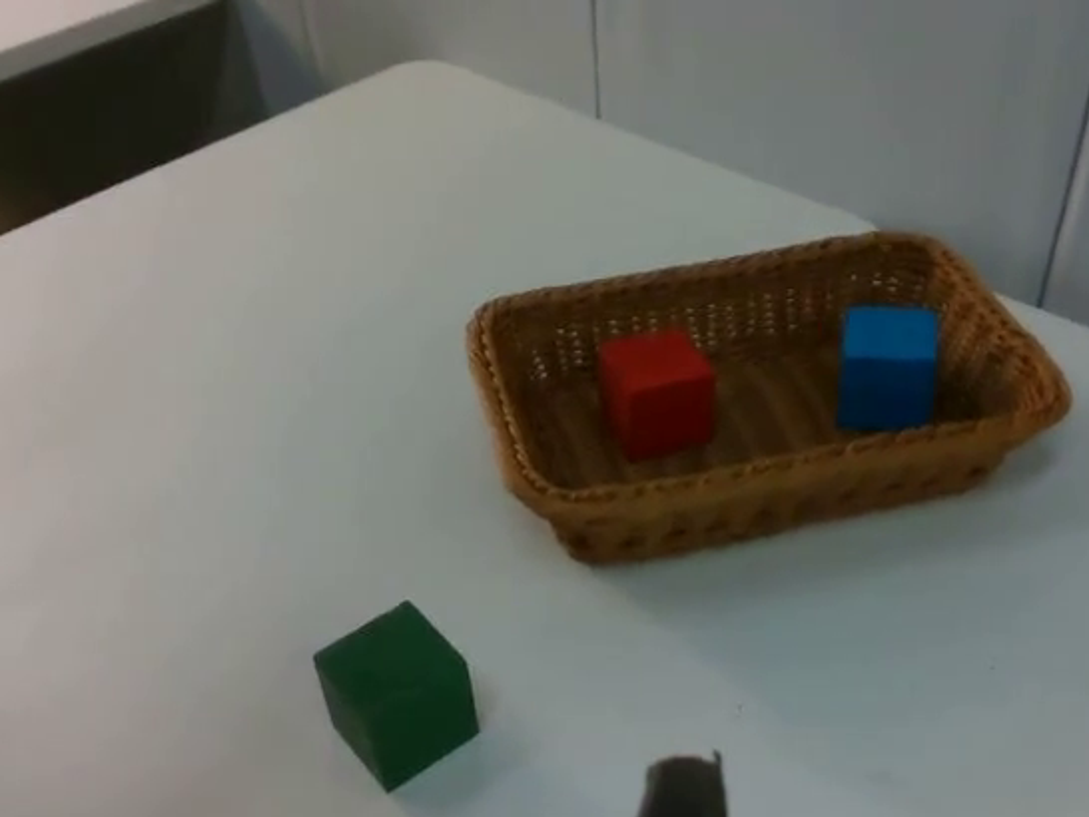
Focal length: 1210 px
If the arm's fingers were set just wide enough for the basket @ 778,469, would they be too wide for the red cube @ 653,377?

yes

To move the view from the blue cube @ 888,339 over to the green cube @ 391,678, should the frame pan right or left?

left

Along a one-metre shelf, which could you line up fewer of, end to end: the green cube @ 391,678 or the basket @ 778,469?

the basket

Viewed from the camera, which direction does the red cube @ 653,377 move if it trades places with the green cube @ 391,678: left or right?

left

